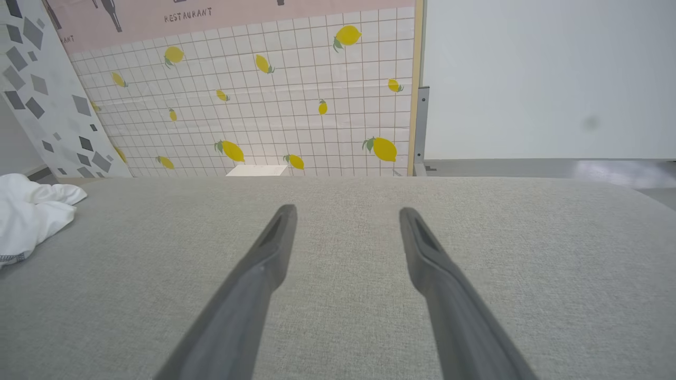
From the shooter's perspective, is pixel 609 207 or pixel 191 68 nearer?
pixel 609 207

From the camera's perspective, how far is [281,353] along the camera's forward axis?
191 millimetres

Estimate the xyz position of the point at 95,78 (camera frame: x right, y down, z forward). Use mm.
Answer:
(-896, -412, 910)

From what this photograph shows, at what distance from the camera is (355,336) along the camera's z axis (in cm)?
19.7

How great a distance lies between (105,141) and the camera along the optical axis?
1057mm

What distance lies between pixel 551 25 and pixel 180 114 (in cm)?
124.4

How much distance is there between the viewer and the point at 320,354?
188 mm

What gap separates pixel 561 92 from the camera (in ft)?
2.73

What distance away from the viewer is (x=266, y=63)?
785mm

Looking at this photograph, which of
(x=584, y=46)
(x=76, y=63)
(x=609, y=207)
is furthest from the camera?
(x=76, y=63)

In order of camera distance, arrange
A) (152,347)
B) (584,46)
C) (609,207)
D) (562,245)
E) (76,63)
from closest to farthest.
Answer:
(152,347)
(562,245)
(609,207)
(584,46)
(76,63)

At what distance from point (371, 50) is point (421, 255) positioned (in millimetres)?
755

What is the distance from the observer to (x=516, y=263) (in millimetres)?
244

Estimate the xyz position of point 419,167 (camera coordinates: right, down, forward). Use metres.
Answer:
(0.305, -0.086, 0.994)

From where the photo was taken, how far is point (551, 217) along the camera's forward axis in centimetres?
30.1

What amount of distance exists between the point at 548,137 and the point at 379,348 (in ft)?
3.50

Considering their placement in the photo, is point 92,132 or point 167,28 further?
point 92,132

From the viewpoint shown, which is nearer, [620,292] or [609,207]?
[620,292]

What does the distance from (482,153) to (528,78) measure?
0.28 m

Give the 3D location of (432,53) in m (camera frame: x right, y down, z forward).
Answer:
(0.305, -0.448, 0.840)

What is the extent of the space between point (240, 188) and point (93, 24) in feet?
3.07

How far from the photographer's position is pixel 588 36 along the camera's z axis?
0.74 meters

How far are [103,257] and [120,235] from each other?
4.1cm
